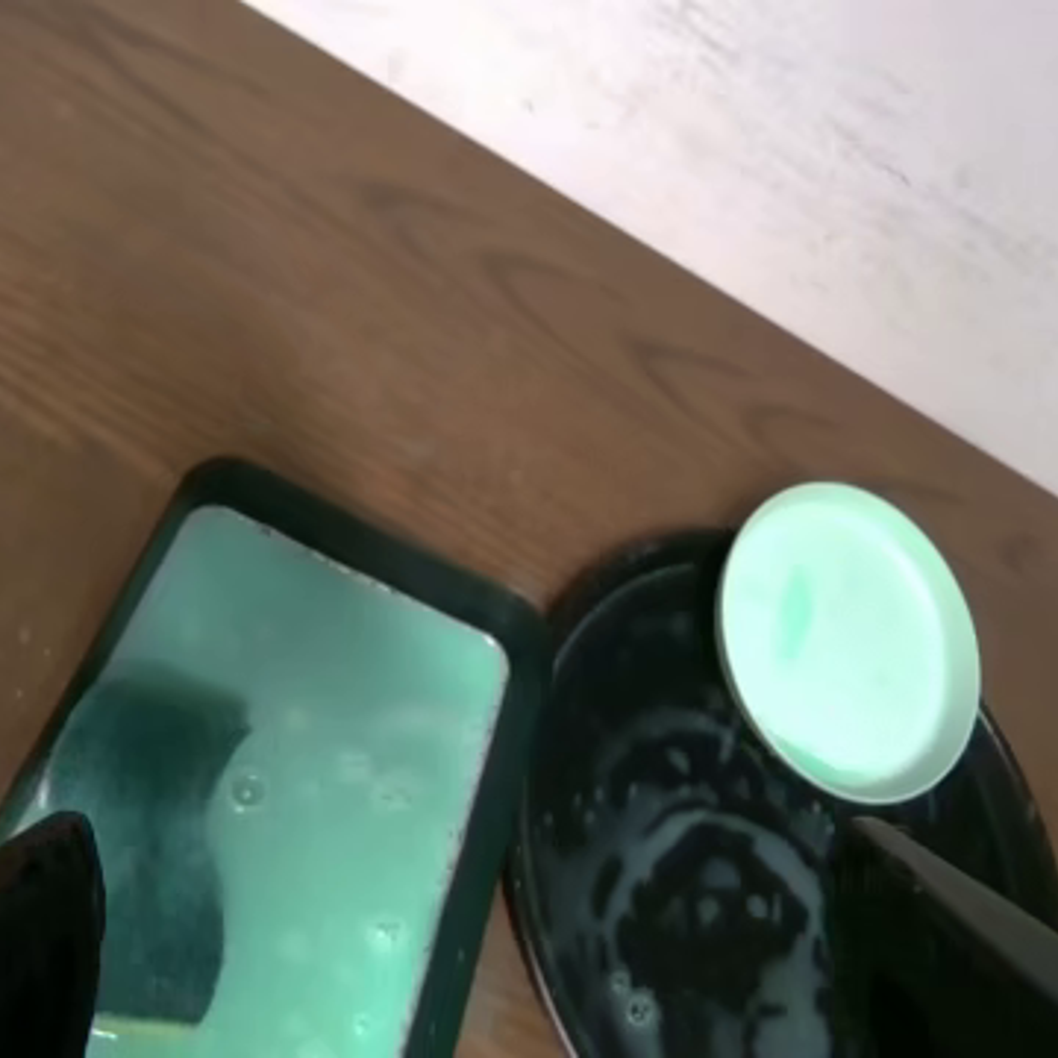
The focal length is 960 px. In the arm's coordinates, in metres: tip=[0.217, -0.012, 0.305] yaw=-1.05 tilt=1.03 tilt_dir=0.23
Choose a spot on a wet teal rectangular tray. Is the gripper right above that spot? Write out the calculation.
Wet teal rectangular tray: pixel (286, 747)
Spot straight below the gripper: (85, 1002)
Gap right in the image ≈ 0.063 m
Gap up in the image ≈ 0.100 m
Image right, in the arm's axes = (cos(yaw), sin(yaw)) = (cos(-1.05), sin(-1.05)) = (0.498, -0.867)
Image up, in the arm's axes = (-sin(yaw), cos(yaw)) = (0.867, 0.498)
Move = gap right × image right + gap up × image up = 0.063 × (0.498, -0.867) + 0.100 × (0.867, 0.498) = (0.118, -0.005) m
Goal = tip + move = (0.217, -0.012) + (0.118, -0.005) = (0.335, -0.017) m
Distance to move = √(0.118² + (-0.005)²) = 0.118 m
Lined up (within 0.02 m)? 0.118 ≥ 0.02, so no
